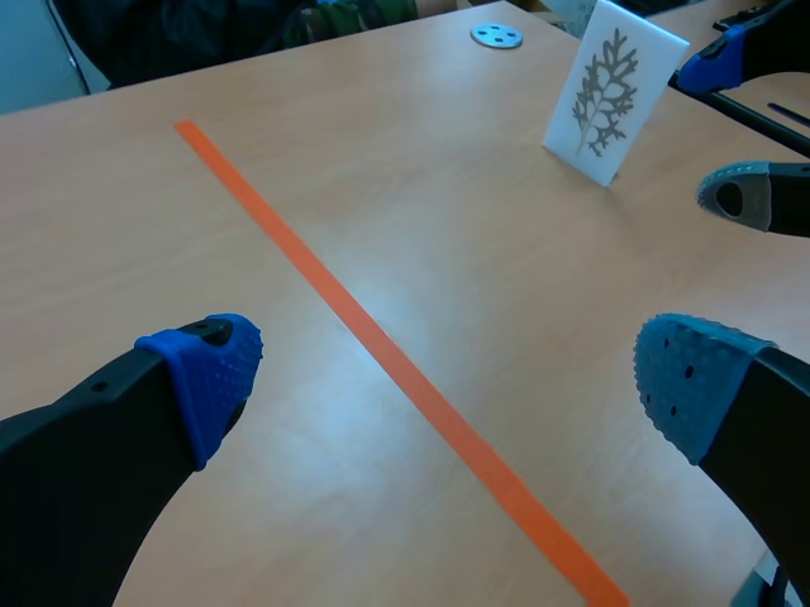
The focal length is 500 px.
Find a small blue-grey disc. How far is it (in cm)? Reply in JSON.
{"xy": [496, 34], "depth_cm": 66.0}
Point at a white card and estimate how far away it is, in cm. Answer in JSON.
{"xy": [614, 91], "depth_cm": 43.1}
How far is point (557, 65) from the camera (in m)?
0.63
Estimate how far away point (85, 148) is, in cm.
44.8
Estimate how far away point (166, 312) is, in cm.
35.2
